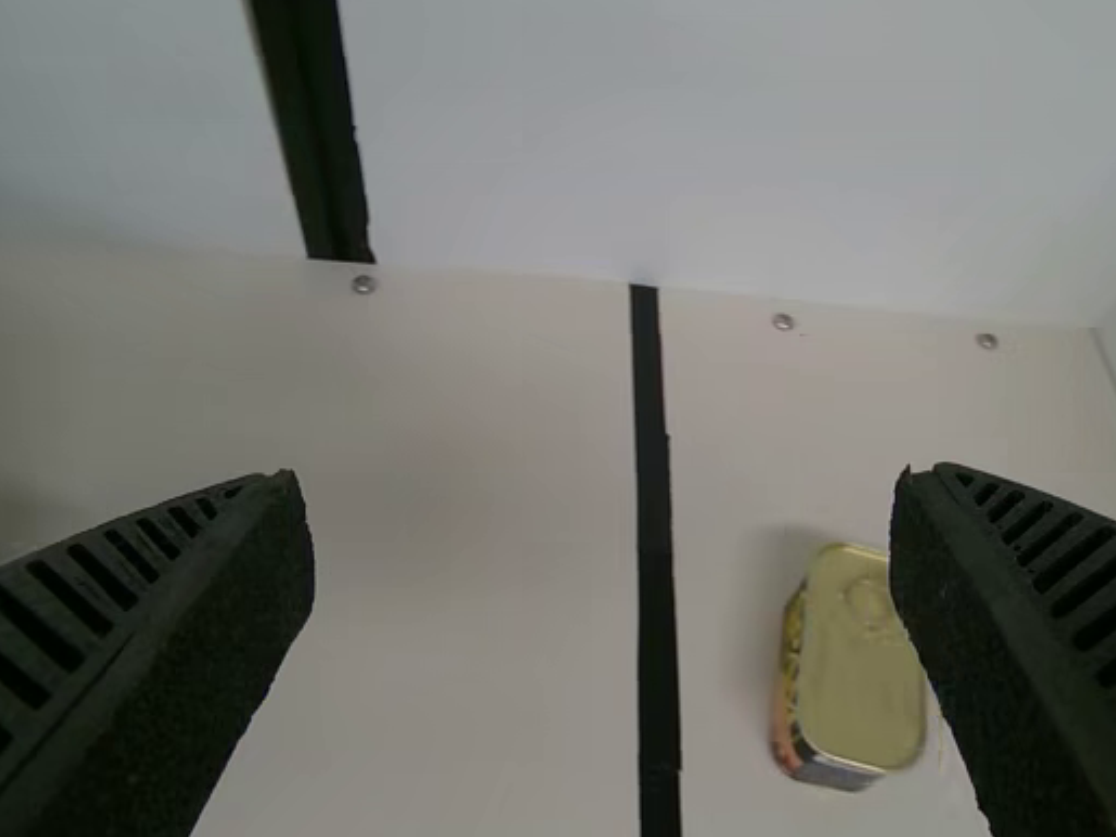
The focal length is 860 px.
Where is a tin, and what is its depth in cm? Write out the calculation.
Position in the image: (854, 664)
Edge pixels: (848, 547), (848, 790)
Size in pixels = 790 − 547 = 243 px
True size ≈ 10.6 cm
Distance from the camera = focal length × true size ÷ size in pixels = 860 × 10.6 ÷ 243 = 37.5 cm
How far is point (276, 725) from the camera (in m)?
0.357
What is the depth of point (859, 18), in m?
0.400
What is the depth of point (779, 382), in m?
0.513
